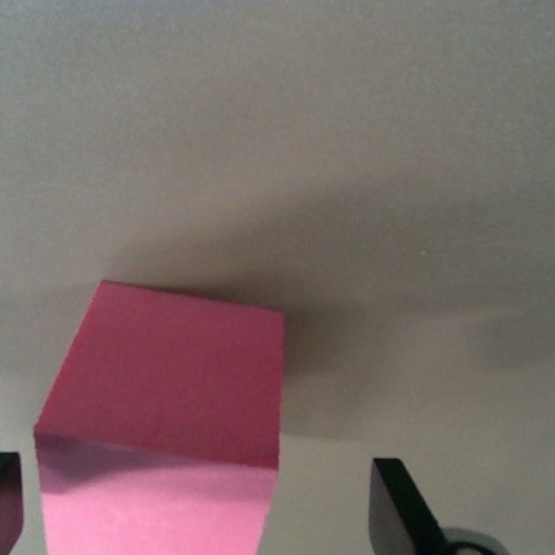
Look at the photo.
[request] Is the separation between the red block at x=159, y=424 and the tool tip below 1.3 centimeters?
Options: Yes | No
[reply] No
